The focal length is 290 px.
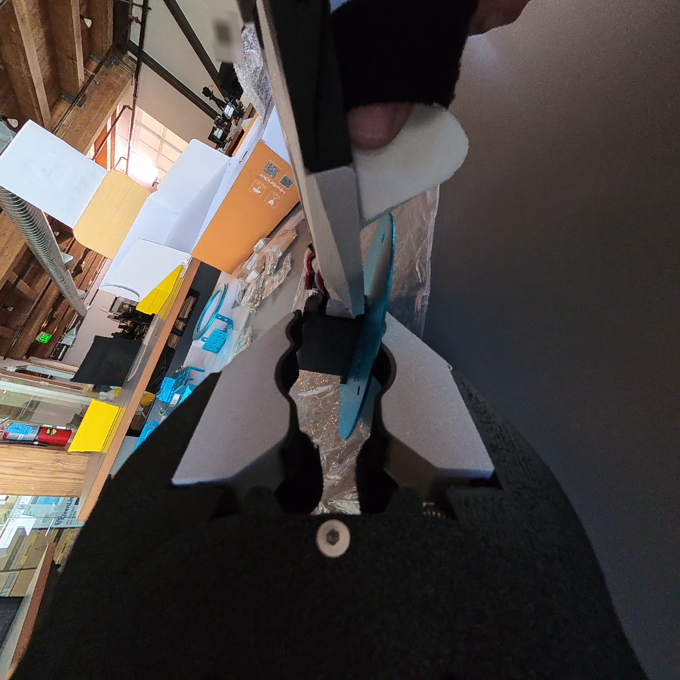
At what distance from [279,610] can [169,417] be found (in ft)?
0.179

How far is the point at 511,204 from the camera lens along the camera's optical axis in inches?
6.19

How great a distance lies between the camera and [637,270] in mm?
107

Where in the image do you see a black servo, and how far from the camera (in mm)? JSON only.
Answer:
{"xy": [320, 346], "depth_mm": 153}

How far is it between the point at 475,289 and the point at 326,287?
80 mm

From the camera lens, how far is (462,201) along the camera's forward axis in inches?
7.32

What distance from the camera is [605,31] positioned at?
15.3cm

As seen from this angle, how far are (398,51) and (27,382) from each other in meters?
7.060

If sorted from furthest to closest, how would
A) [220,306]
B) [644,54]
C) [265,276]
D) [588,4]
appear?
1. [220,306]
2. [265,276]
3. [588,4]
4. [644,54]

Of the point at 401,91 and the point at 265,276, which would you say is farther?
the point at 265,276

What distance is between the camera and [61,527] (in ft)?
9.834

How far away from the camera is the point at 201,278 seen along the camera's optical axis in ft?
4.209

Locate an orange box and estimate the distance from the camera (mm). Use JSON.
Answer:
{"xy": [239, 209], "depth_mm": 453}

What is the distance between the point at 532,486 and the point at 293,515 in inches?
2.01

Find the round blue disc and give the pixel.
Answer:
(368, 331)

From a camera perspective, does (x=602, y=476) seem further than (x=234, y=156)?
No

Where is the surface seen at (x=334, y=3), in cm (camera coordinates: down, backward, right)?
(-8.7, -7.3, -0.2)

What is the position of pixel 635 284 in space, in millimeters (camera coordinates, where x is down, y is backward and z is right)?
(-21, -106, 109)

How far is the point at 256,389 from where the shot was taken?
0.086m

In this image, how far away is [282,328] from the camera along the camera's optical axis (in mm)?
116
